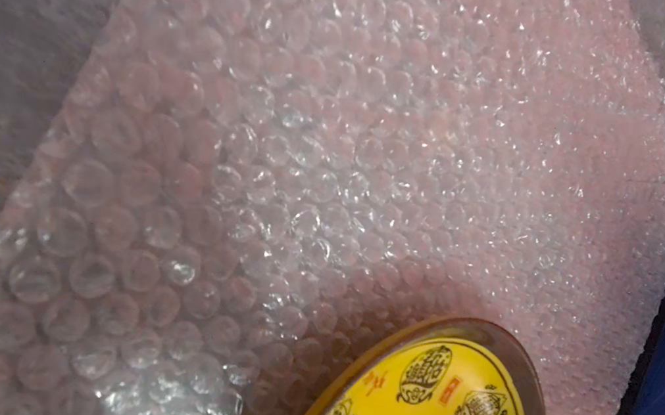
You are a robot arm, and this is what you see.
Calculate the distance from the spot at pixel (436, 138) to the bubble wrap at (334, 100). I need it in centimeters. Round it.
4cm
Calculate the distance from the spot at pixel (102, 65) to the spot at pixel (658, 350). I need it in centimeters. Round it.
33cm
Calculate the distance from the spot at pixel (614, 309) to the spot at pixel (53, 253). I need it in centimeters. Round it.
28cm
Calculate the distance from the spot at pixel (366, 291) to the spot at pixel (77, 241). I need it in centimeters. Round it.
9cm
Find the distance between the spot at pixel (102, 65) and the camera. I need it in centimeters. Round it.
9cm
